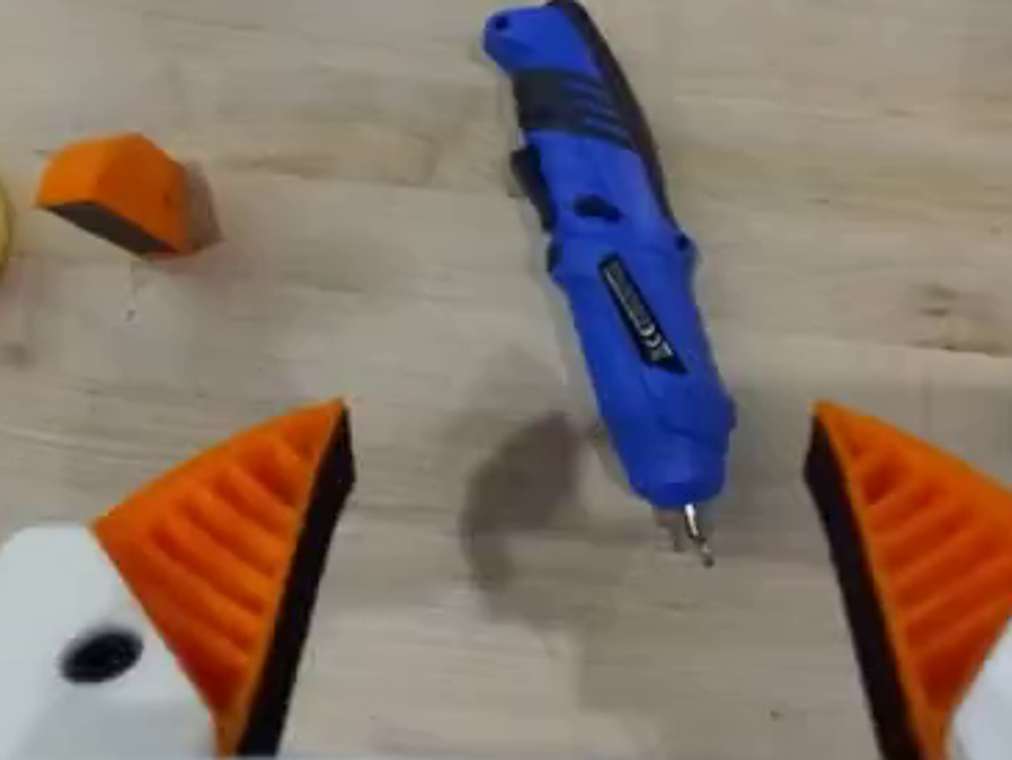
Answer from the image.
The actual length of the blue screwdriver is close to 20 cm.
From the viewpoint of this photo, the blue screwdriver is 38 cm away.
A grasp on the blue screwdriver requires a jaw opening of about 5 cm.
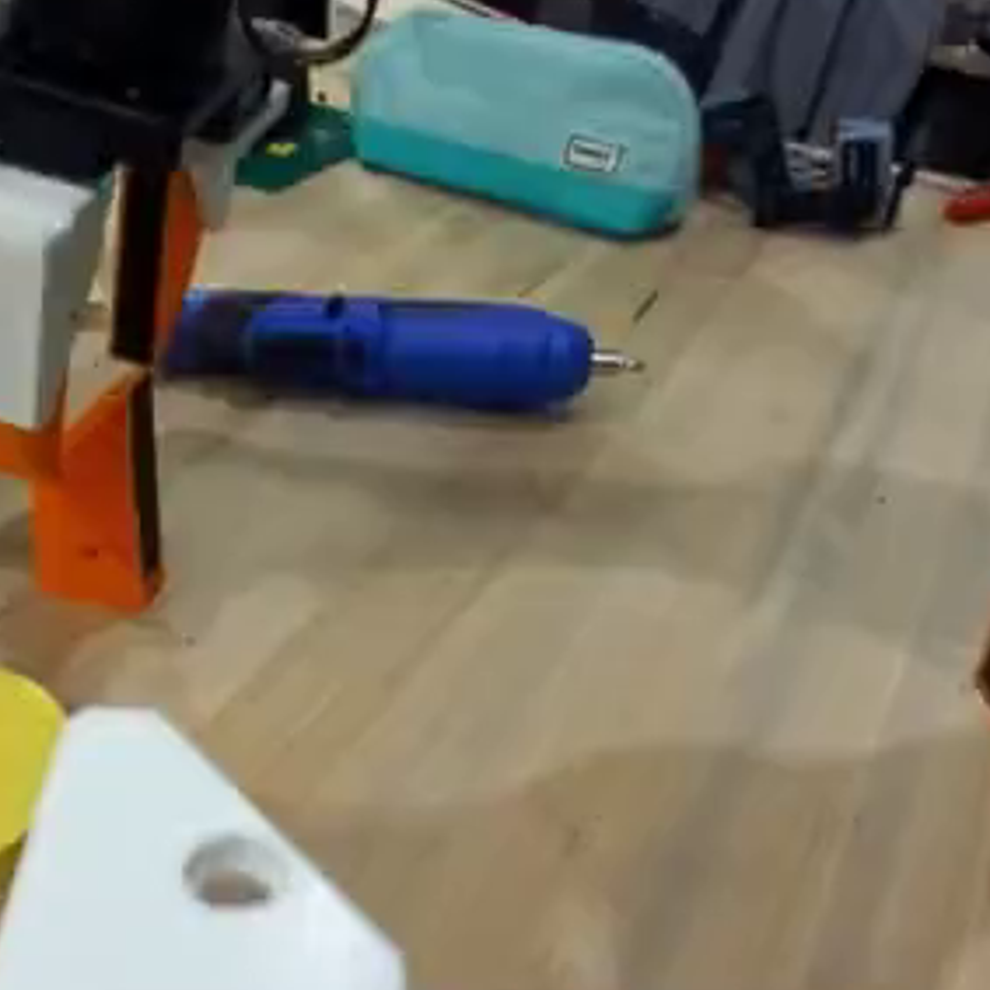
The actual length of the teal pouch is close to 22 cm.
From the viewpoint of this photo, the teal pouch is 76 cm away.
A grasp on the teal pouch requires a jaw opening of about 10 cm.
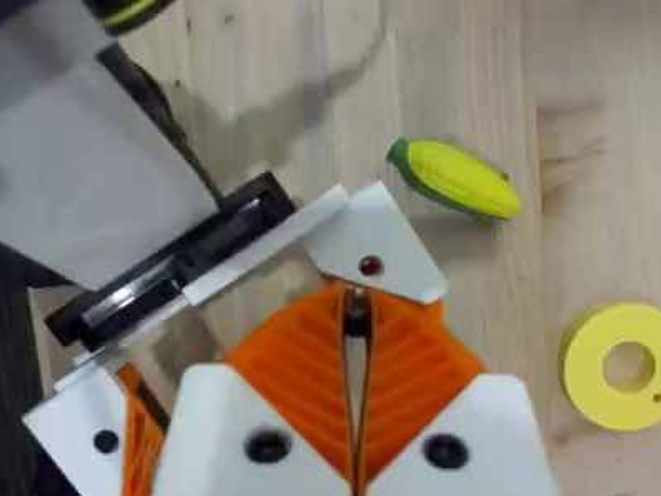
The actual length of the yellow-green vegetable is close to 9 cm.
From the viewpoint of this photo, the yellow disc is 42 cm away.
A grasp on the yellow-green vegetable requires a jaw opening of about 4 cm.
